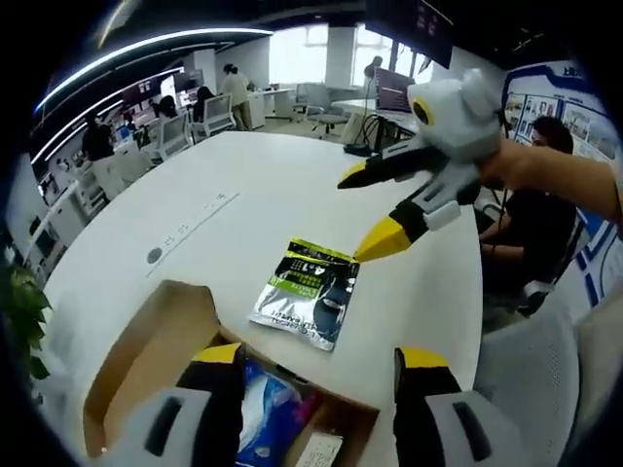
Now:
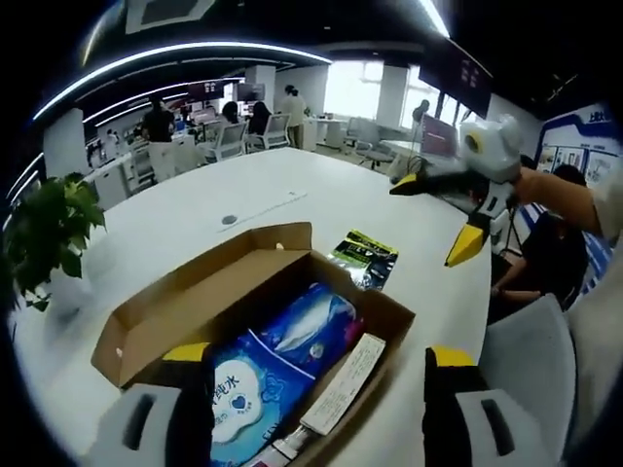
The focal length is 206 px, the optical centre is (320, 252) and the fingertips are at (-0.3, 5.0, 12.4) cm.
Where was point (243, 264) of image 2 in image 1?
[170, 327]
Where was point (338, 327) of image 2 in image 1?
[282, 417]
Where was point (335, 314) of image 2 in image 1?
[273, 409]
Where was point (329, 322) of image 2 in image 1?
[267, 420]
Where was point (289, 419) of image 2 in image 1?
out of view
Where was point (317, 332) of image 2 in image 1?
[257, 435]
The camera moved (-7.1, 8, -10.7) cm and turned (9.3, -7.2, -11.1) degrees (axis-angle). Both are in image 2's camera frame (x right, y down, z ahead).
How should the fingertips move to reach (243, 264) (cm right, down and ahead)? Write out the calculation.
Match in image 1: (170, 327)
Lens distortion: too large to triangulate
Depth by eye ≈ 31.0 cm
Right of the camera ≈ -12.2 cm
Down from the camera ≈ 1.8 cm
From the fingertips = (right, down, depth) - fingertips = (-12.2, 1.8, 31.0) - (-0.3, 5.0, 12.4) = (-11.9, -3.2, 18.6) cm
Would the fingertips close on that exact spot? no
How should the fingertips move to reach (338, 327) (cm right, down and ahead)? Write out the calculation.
Match in image 1: (282, 417)
Lens distortion: too large to triangulate
Depth by eye ≈ 22.5 cm
Right of the camera ≈ 2.0 cm
Down from the camera ≈ 8.6 cm
From the fingertips = (right, down, depth) - fingertips = (2.0, 8.6, 22.5) - (-0.3, 5.0, 12.4) = (2.3, 3.6, 10.1) cm
Would the fingertips close on that exact spot? no
